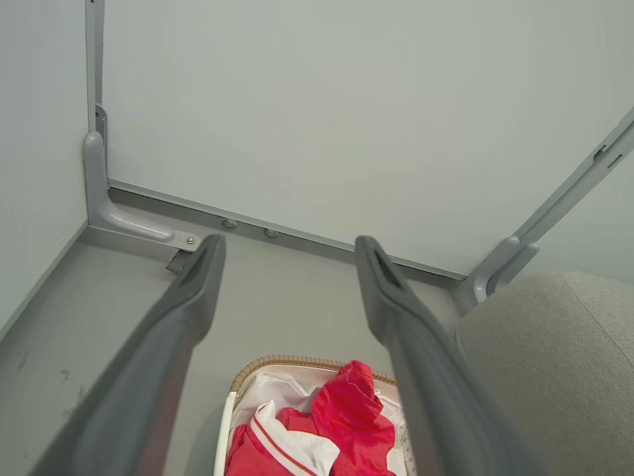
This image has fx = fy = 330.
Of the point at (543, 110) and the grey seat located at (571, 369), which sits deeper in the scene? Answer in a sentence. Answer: The point at (543, 110) lies farther out.
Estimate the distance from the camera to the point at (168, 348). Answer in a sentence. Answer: The depth is 2.6 inches.
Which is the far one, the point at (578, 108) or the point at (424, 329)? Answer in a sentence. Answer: The more distant is the point at (578, 108).
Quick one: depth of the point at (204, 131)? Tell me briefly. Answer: Maybe 23.2 inches.
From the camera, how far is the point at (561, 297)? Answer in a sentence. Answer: It's 20.8 inches away.
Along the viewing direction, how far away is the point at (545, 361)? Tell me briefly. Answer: Approximately 19.5 inches.
